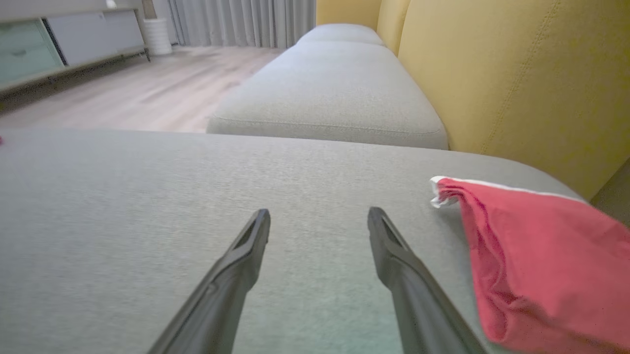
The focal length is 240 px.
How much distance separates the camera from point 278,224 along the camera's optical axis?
21.7cm

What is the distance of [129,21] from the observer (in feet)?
7.183

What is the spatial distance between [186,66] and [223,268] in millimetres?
2892

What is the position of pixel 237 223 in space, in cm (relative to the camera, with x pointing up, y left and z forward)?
(-2.4, 6.9, 21.6)

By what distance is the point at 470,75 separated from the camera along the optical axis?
501 mm

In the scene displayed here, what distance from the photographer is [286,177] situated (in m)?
0.275

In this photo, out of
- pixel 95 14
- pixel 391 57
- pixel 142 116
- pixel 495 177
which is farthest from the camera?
pixel 95 14

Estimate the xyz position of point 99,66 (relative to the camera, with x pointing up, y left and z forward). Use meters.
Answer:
(1.334, 2.205, 2.373)

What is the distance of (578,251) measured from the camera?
156 millimetres

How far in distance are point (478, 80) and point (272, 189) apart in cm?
48.3

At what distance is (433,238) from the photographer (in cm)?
21.5

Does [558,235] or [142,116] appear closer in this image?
[558,235]

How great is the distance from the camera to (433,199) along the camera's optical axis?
0.241 metres

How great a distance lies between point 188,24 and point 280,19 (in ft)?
4.099

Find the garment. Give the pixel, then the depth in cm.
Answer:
(531, 255), 15.2 cm

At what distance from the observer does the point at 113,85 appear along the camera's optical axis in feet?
6.091

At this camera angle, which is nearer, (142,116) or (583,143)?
(583,143)

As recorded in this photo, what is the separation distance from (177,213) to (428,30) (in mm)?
980
